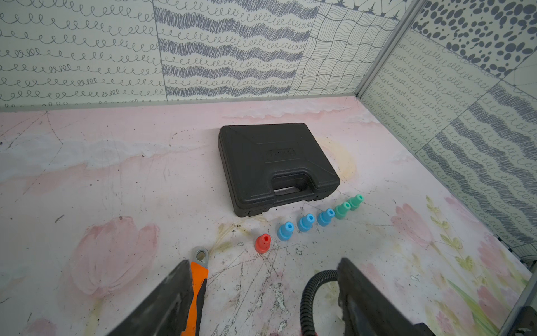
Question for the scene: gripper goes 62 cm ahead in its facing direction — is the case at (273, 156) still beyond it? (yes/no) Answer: no
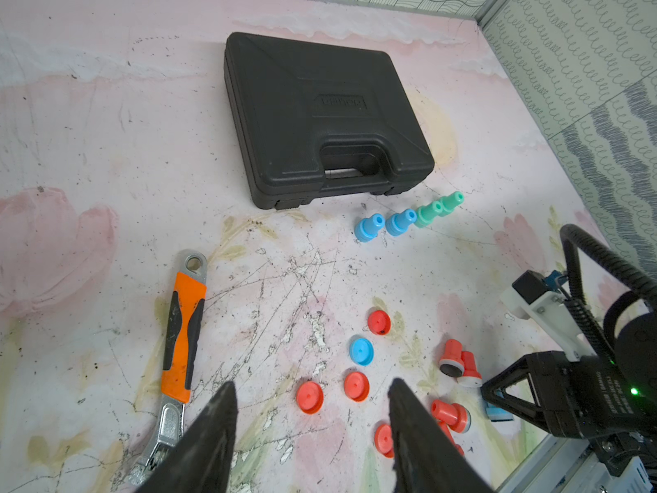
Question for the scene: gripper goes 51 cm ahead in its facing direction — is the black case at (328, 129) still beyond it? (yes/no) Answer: no
